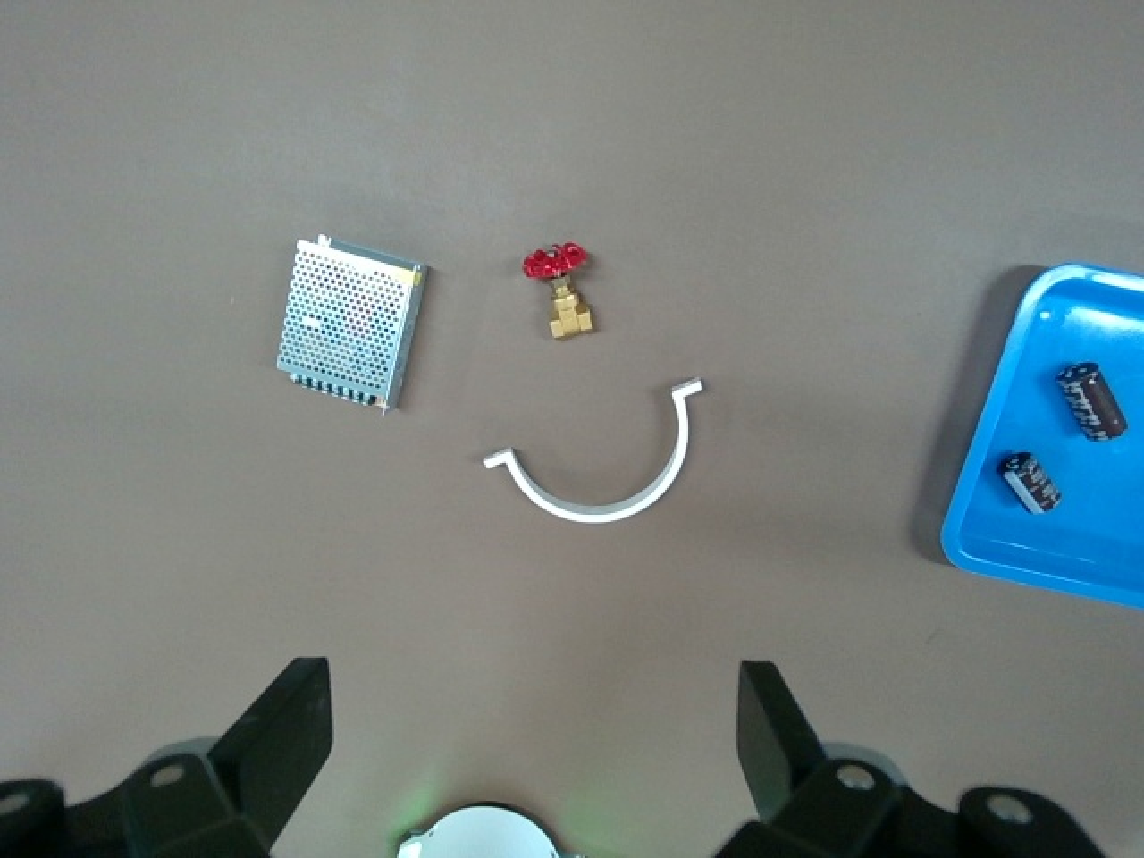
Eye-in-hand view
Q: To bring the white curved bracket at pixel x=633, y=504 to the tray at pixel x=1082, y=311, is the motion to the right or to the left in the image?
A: Right.
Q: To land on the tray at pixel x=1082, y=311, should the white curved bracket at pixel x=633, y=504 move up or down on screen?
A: Up.
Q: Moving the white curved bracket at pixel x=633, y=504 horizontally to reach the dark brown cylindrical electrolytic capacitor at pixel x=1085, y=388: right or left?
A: Right.
